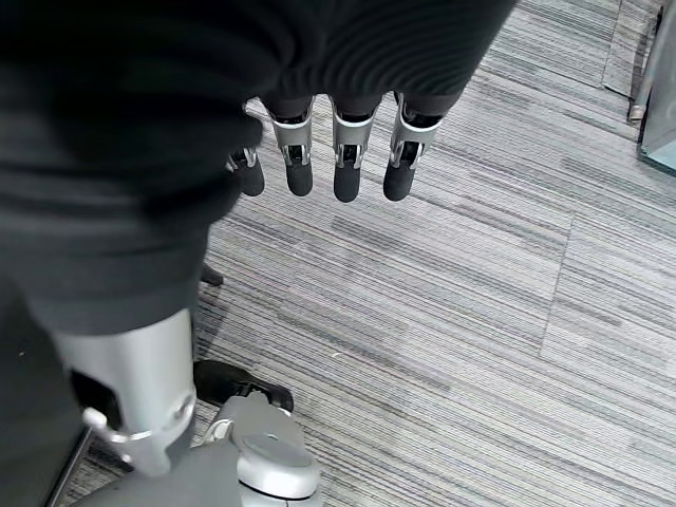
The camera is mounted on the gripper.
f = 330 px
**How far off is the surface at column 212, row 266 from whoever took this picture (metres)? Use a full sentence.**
Relative to the camera, the surface at column 212, row 266 sits at a depth of 0.628 m.

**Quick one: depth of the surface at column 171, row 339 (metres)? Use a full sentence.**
In camera coordinates, the surface at column 171, row 339 has a depth of 0.068 m.

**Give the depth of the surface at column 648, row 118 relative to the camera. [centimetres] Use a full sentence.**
The distance between the lens and the surface at column 648, row 118 is 69.8 cm.

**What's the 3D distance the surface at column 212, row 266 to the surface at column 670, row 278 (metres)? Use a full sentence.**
The estimated distance from the surface at column 670, row 278 to the surface at column 212, row 266 is 0.867 m.

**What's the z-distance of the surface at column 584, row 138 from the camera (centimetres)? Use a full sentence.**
Looking through the camera, the surface at column 584, row 138 is about 69.3 cm away.

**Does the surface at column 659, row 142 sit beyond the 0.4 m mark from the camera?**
yes

